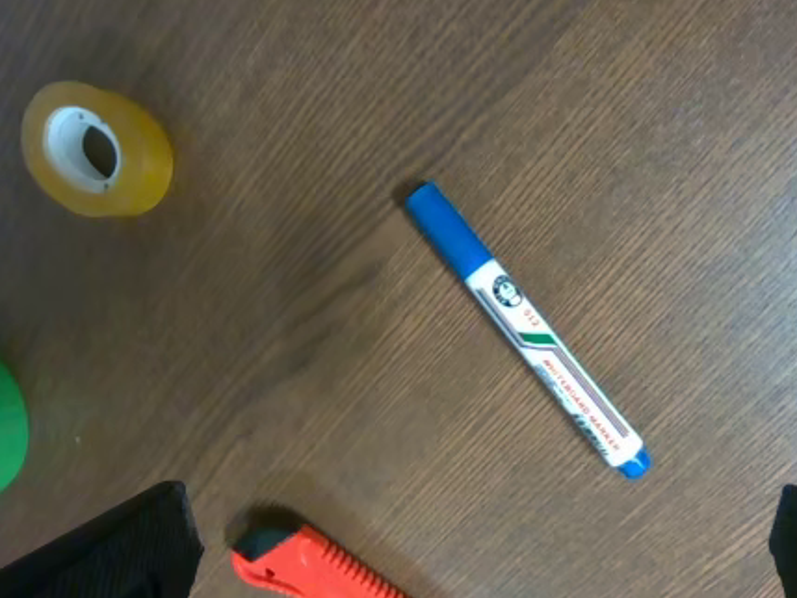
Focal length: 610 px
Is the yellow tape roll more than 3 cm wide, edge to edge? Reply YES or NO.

YES

